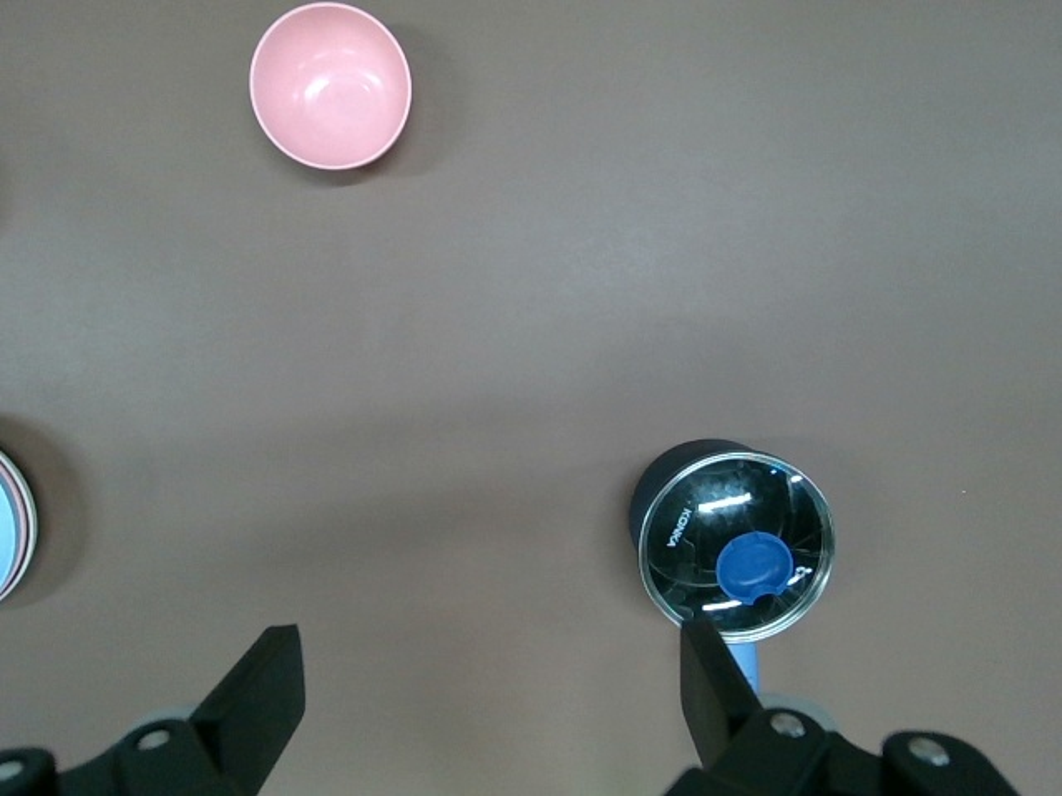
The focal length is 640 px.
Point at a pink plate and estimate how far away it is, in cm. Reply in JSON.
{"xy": [329, 70], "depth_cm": 56.6}
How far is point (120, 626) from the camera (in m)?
0.64
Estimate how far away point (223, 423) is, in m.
0.62
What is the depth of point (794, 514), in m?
0.56
